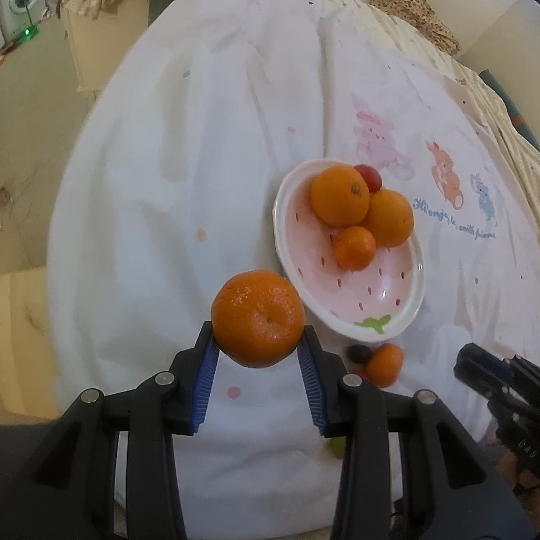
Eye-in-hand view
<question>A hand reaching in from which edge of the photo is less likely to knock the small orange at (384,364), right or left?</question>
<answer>left</answer>
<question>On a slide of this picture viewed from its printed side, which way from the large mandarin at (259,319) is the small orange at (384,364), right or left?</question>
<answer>right</answer>
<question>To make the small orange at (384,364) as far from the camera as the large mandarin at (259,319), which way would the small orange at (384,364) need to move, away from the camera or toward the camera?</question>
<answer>toward the camera</answer>
